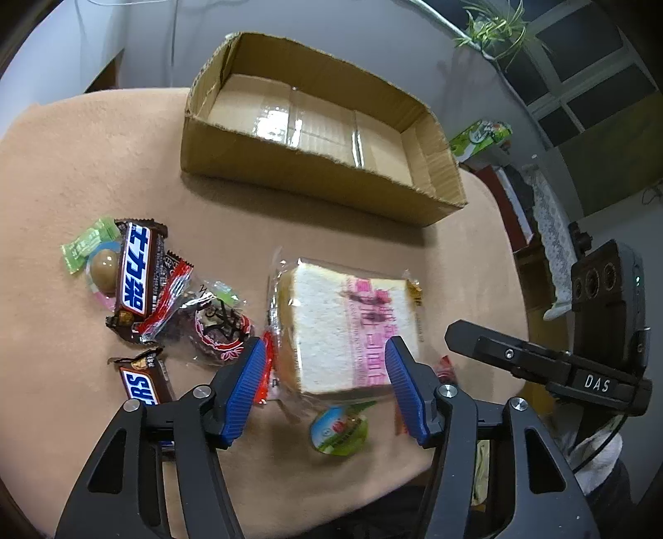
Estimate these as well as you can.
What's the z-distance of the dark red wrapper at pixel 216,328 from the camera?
12.6 centimetres
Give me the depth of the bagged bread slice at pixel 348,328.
15.2 centimetres
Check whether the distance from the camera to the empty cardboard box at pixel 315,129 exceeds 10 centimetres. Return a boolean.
true
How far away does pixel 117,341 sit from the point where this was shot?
11.6 centimetres
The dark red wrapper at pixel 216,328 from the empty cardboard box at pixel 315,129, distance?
21.5 centimetres
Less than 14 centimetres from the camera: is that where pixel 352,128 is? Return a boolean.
false
